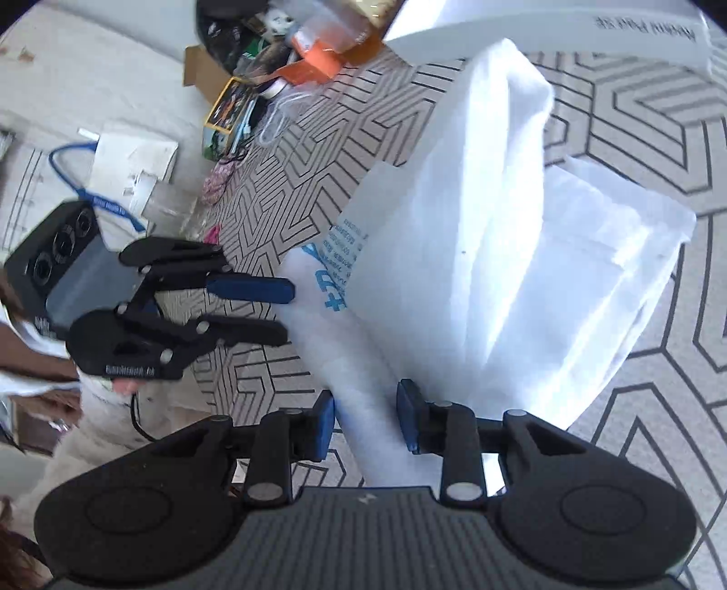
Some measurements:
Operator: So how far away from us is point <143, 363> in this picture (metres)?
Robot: 0.155 m
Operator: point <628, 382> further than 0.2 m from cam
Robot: no
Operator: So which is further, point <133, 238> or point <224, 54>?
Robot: point <133, 238>
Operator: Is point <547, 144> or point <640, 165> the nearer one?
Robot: point <640, 165>
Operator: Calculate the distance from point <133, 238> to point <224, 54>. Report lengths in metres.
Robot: 0.604 m
